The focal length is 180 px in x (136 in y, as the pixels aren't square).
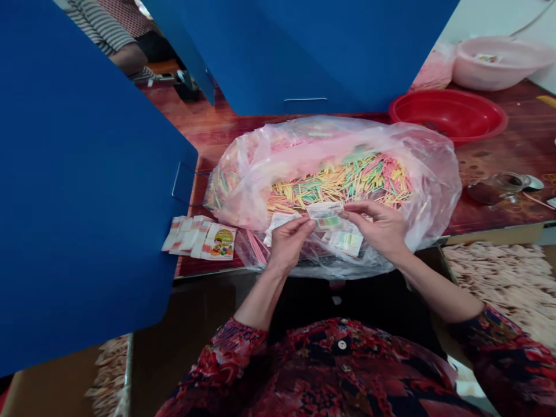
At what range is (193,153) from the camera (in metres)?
0.613

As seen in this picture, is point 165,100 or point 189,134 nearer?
point 189,134

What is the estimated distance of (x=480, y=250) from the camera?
456 mm

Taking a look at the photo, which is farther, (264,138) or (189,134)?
(189,134)

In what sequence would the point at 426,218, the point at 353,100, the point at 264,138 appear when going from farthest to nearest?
the point at 353,100
the point at 264,138
the point at 426,218

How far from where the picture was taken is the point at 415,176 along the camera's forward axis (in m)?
0.419

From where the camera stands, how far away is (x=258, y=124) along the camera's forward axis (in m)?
0.694

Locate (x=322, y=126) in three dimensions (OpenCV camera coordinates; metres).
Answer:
(0.126, -0.307, 0.496)

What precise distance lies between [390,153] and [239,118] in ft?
1.887

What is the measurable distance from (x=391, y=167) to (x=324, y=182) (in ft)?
0.627

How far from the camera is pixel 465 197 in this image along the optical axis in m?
0.411

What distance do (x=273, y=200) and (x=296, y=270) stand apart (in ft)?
0.758

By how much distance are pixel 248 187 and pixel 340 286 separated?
46.7cm

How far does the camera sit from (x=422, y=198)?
40.4 centimetres

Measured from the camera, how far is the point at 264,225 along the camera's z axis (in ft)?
1.421

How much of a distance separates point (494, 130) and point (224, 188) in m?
0.762

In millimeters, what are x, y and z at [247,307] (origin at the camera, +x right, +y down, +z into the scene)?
(-45, 204, 292)

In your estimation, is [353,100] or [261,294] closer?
[261,294]

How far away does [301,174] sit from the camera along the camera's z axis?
0.464m

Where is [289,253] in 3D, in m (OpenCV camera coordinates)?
(0.021, 0.100, 0.302)

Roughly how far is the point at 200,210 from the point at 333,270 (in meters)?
0.405

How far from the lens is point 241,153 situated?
18.67 inches

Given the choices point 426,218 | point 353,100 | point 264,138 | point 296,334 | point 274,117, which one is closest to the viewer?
point 296,334
